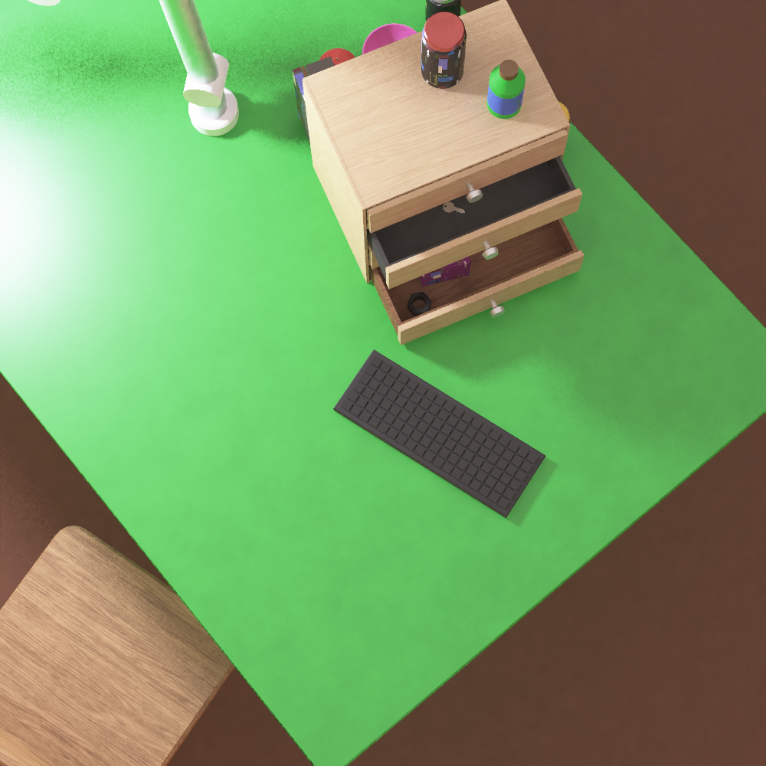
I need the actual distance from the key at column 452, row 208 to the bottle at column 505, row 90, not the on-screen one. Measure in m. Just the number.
0.3
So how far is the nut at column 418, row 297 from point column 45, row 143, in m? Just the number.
0.8
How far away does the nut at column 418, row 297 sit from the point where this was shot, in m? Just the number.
3.0
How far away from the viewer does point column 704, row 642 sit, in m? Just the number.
3.6
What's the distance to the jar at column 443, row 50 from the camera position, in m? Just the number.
2.6
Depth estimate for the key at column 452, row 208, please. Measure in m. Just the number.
2.8
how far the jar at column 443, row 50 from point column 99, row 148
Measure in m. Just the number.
0.8
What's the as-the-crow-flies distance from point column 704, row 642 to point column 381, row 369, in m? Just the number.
1.2
